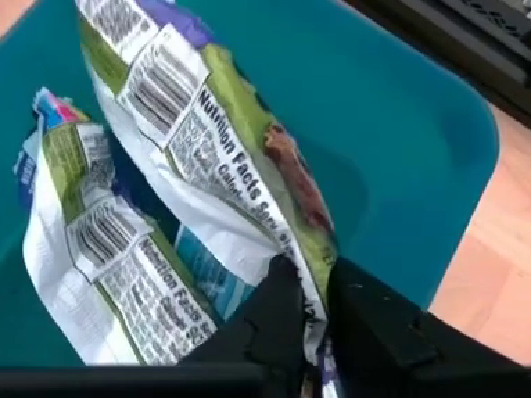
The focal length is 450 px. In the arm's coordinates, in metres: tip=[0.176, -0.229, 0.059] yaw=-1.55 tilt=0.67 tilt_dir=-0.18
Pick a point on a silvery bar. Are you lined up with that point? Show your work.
Silvery bar: at (207, 125)
Where the gripper would land if lowered straight down: (273, 293)
Error right in the image ≈ -0.027 m
Error up in the image ≈ 0.033 m
Image right, in the arm's axes = (cos(yaw), sin(yaw)) = (cos(-1.55), sin(-1.55)) = (0.021, -1.000)
Image up, in the arm's axes = (-sin(yaw), cos(yaw)) = (1.000, 0.021)
Move = error right × image right + error up × image up = -0.027 × (0.021, -1.000) + 0.033 × (1.000, 0.021) = (0.032, 0.028) m
Goal = tip + move = (0.176, -0.229) + (0.032, 0.028) = (0.208, -0.201) m
Distance to move = √(0.032² + 0.028²) = 0.043 m
Lined up (within 0.02 m)? 0.043 ≥ 0.02, so no
